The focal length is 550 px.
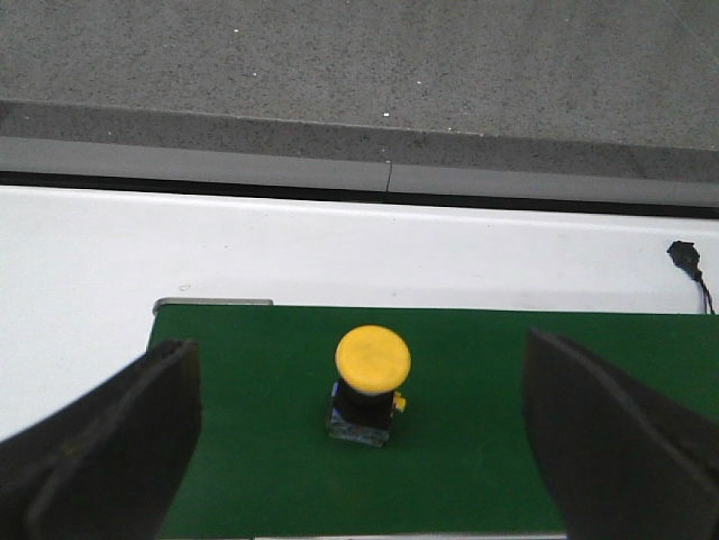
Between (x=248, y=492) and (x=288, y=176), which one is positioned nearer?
(x=248, y=492)

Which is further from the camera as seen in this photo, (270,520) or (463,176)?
(463,176)

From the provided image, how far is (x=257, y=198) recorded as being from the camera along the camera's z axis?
1.809 feet

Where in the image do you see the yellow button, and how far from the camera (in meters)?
(373, 371), 0.256 meters

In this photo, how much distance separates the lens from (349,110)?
0.502 m

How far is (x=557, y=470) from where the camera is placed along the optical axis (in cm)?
9.6

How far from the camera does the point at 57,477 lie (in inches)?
2.57

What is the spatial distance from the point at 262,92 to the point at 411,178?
0.163m

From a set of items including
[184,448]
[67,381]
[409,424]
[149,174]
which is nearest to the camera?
[184,448]

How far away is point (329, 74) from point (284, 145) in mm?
92

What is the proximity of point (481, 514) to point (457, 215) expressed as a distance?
31.6cm

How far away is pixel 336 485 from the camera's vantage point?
0.998 ft

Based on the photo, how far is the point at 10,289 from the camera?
1.484ft

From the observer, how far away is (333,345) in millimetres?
364

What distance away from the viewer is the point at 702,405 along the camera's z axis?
0.359 m

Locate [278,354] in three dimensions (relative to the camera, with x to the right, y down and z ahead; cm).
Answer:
(-5.3, 7.1, 35.6)

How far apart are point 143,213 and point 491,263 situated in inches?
13.07

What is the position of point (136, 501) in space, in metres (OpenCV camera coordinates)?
(-0.033, 0.037, 0.081)
